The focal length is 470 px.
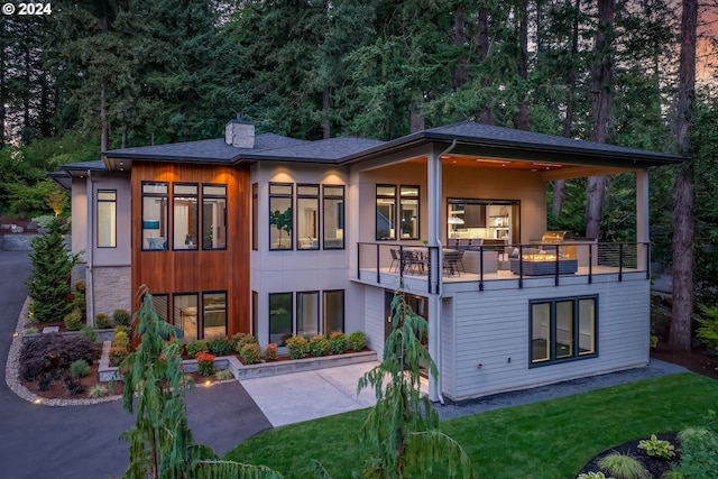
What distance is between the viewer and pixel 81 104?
2530cm

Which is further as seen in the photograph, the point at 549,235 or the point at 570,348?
the point at 549,235

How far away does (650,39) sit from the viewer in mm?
14844

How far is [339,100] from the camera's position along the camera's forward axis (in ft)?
77.5

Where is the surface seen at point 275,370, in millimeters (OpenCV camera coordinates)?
(-1977, 3105, 11078)

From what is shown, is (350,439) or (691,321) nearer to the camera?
(350,439)

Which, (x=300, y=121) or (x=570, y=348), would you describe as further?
(x=300, y=121)

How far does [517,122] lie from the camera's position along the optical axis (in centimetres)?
2031

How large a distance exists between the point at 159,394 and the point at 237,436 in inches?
197

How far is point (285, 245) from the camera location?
39.9 feet

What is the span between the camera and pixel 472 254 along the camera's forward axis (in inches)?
421

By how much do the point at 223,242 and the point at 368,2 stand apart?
49.3 feet

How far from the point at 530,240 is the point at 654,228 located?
190 inches

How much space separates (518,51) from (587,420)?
15.2 metres

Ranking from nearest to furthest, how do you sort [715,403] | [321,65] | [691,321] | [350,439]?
[350,439] < [715,403] < [691,321] < [321,65]

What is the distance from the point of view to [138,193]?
38.2 feet

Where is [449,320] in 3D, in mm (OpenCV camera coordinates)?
(1840, 1645, 9539)

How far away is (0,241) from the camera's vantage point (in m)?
26.2

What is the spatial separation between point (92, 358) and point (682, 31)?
17035 mm

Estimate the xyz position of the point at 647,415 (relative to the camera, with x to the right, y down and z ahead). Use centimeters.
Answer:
(523, 319, 848)

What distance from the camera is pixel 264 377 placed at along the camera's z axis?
35.8 feet

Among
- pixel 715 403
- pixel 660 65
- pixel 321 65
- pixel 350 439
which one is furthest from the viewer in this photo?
pixel 321 65

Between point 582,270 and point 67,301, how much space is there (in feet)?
50.9
